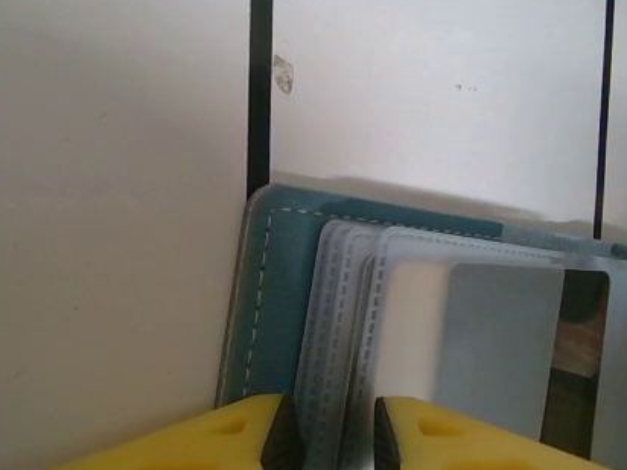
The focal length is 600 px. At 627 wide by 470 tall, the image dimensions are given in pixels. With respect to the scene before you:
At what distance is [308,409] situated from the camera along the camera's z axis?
0.312ft

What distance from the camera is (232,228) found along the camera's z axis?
0.09 metres

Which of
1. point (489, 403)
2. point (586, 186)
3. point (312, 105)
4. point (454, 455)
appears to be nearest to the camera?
point (454, 455)

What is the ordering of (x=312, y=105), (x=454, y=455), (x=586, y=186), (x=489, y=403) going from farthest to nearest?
(x=586, y=186), (x=489, y=403), (x=312, y=105), (x=454, y=455)

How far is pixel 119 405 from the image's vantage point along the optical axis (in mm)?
83

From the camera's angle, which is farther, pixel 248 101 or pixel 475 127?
pixel 475 127

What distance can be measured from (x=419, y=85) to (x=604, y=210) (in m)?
0.07

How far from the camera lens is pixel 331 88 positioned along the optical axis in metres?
0.10

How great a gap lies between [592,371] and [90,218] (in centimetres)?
12.0

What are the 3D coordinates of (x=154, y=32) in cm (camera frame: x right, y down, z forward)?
(-2.1, -2.7, 7.9)

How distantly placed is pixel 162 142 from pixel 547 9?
94mm

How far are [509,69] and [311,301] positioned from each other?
0.07 meters

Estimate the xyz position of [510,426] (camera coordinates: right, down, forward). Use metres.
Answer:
(0.041, 0.039, 0.125)

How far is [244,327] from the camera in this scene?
0.09m

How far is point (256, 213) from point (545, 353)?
0.248 ft

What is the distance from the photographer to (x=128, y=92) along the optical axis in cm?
7.8

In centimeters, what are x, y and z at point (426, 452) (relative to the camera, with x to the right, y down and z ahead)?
(1.4, 2.6, 7.3)

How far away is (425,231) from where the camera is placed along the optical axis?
4.07 inches

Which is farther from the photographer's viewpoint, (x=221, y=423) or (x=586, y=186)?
(x=586, y=186)

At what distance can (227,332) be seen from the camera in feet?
0.30

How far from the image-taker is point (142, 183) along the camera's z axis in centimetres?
8.1

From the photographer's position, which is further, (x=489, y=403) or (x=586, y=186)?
(x=586, y=186)

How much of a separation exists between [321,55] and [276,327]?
0.143 feet
